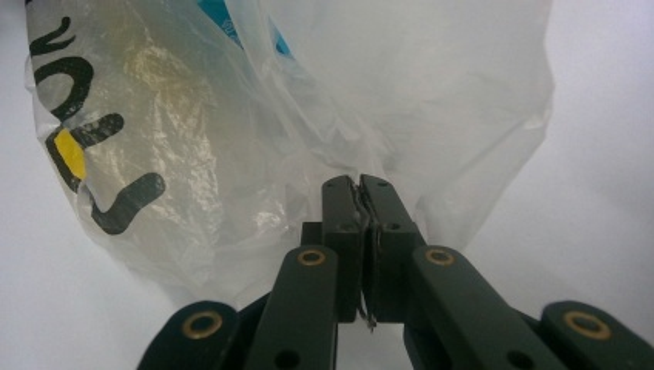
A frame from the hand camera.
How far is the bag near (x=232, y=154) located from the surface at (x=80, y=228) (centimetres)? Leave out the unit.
6.7
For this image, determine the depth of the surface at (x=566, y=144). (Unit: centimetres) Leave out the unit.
12.4
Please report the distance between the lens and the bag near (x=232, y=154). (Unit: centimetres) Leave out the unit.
14.2
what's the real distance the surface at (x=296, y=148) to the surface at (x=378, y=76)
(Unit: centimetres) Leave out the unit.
5.5
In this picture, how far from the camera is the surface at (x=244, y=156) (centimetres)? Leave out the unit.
14.1
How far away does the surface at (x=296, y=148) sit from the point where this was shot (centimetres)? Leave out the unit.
14.0
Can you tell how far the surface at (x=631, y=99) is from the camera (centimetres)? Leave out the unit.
12.8
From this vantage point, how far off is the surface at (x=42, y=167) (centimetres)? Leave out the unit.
16.1
